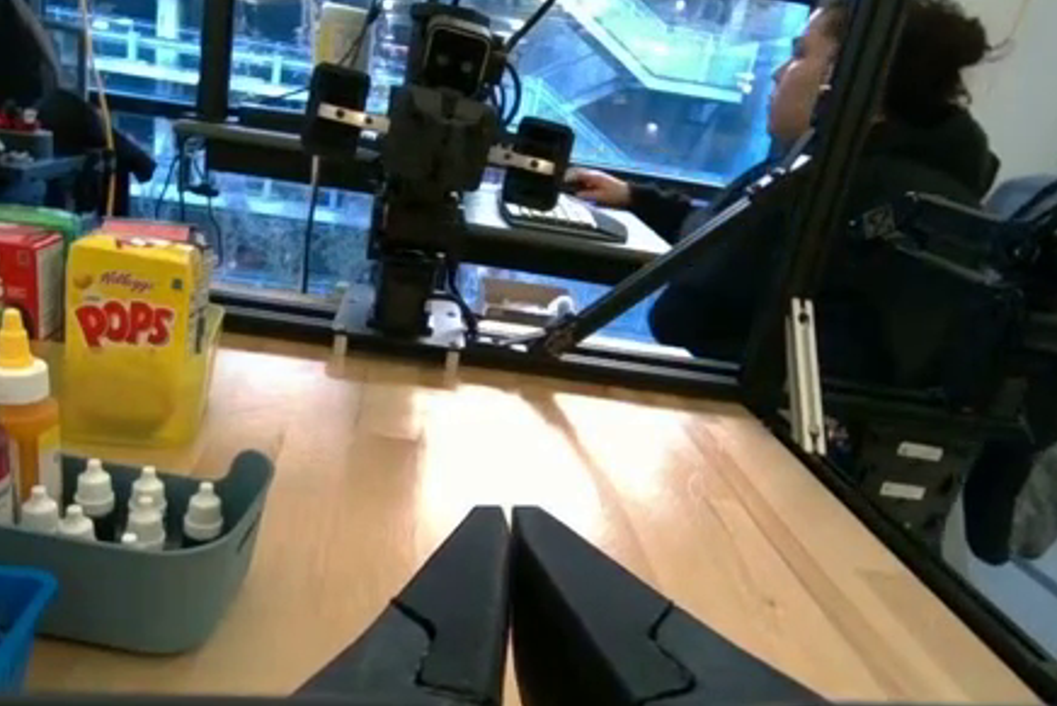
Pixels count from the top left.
Input: How long is the yellow carton seen at x=139, y=345 please in cm?
Output: 13.2 cm
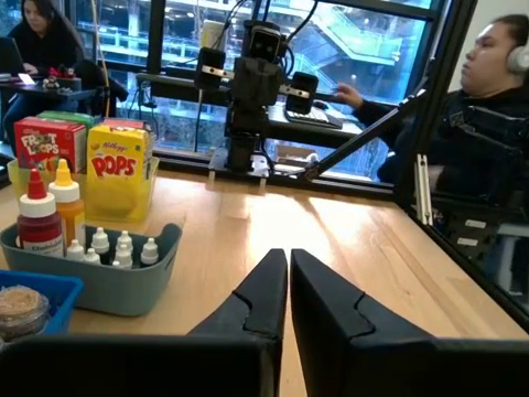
Input: How long is the red-capped bottle please in cm?
Output: 7.6 cm
